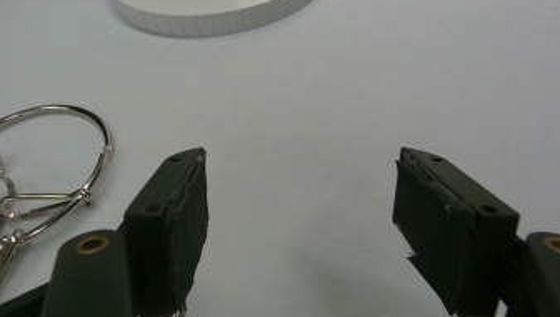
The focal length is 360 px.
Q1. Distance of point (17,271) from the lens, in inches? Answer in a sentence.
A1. Along the camera's viewing axis, point (17,271) is 6 inches out.

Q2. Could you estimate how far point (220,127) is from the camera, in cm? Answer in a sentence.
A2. Along the camera's viewing axis, point (220,127) is 18 centimeters out.

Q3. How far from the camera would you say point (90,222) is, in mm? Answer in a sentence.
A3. Point (90,222) lies at roughly 154 millimeters from the camera.

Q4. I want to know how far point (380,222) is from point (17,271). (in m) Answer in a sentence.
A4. The actual distance between point (380,222) and point (17,271) is close to 0.15 meters.

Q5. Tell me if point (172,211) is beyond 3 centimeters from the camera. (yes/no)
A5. yes

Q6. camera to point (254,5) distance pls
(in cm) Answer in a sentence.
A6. Looking through the camera, point (254,5) is about 23 centimeters away.

